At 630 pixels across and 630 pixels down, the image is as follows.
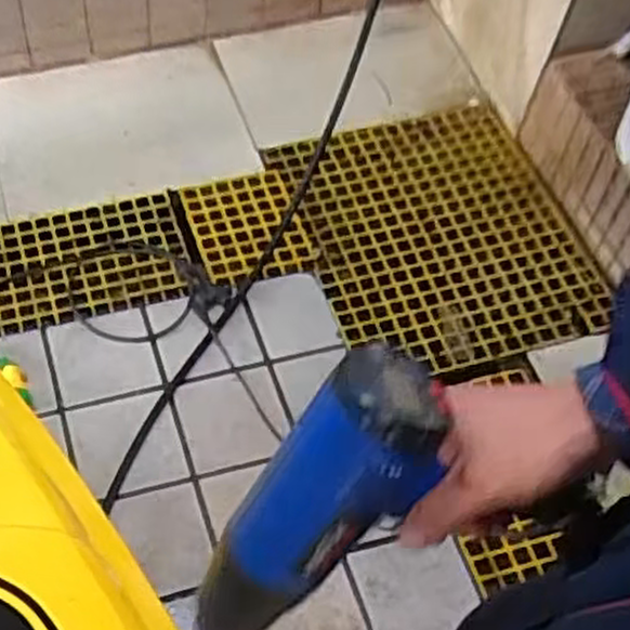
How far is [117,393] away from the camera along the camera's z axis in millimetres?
1685

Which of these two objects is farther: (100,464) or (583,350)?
(583,350)

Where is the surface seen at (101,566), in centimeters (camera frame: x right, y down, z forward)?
(-18.8, 22.2, 72.9)

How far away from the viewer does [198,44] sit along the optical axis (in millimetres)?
2291

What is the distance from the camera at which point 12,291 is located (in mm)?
1832

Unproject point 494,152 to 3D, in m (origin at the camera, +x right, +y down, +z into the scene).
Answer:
(0.398, -0.361, 2.117)

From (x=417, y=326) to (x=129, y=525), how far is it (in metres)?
0.736

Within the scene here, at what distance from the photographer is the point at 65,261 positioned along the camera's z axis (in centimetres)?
190.0

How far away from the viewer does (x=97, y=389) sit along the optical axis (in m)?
1.681

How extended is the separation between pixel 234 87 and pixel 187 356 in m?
0.813

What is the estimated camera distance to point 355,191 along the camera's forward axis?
6.732 ft

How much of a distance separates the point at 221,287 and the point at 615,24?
958 mm

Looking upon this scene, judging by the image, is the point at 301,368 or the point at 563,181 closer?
the point at 301,368

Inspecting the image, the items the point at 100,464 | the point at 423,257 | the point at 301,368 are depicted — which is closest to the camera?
the point at 100,464

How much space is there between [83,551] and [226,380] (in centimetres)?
100.6

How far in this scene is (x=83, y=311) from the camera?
180.2 centimetres

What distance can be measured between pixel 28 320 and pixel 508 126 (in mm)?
1196

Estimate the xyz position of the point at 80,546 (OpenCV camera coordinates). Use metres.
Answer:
(-0.206, 0.203, 0.727)

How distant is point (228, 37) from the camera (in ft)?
7.540

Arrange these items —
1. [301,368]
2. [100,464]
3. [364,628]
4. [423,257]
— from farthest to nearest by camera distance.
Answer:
[423,257], [301,368], [100,464], [364,628]

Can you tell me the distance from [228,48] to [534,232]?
35.55 inches

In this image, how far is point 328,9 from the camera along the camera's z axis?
2336mm
